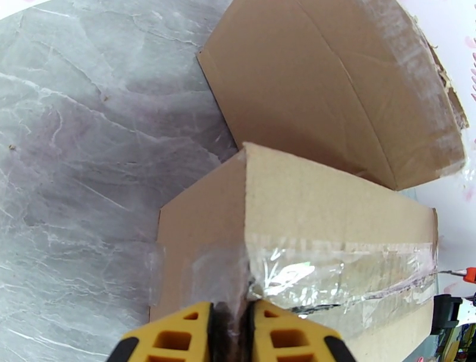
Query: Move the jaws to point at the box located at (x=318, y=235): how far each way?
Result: The in-plane displacement between the gripper axis and the box located at (x=318, y=235) amounts to 0.033 meters to the right and 0.022 meters up.
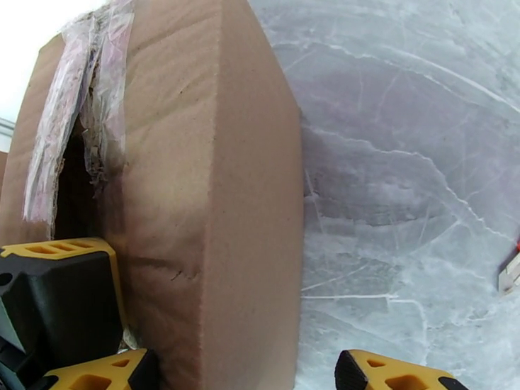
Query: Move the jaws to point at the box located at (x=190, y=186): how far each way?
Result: The in-plane displacement between the gripper axis and the box located at (x=190, y=186) amounts to 0.018 meters to the left and 0.054 meters up.
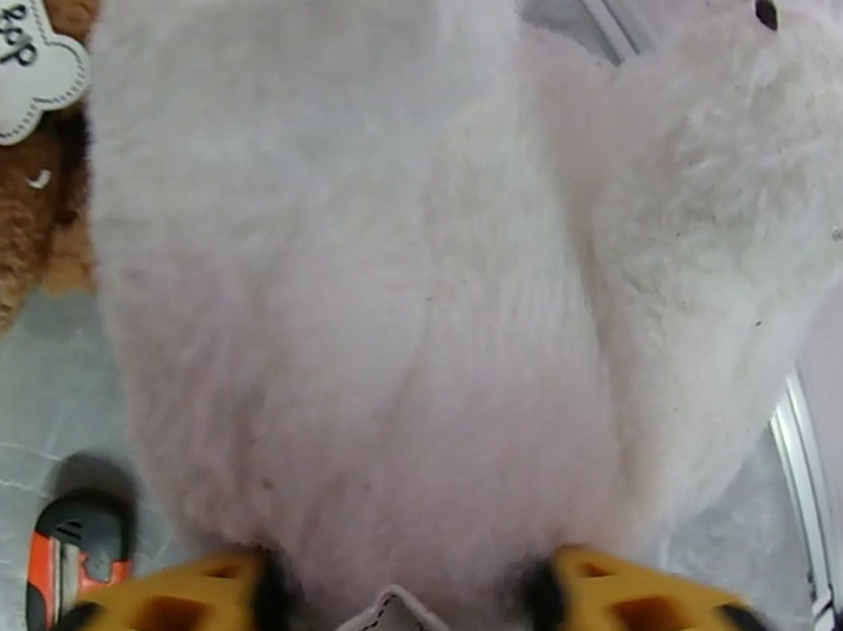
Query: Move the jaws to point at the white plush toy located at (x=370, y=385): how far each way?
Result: The in-plane displacement between the gripper axis and the white plush toy located at (x=370, y=385) amounts to 0.008 meters to the left and 0.028 meters up.
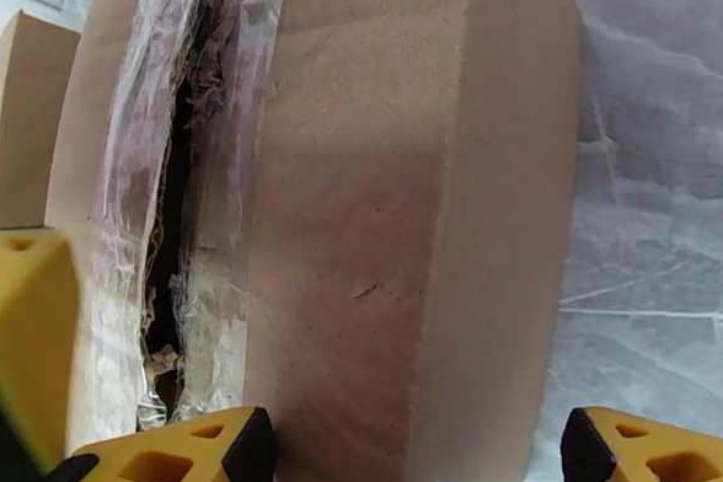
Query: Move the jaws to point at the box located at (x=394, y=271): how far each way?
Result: The in-plane displacement between the gripper axis and the box located at (x=394, y=271) amounts to 0.006 meters to the left and 0.035 meters up.
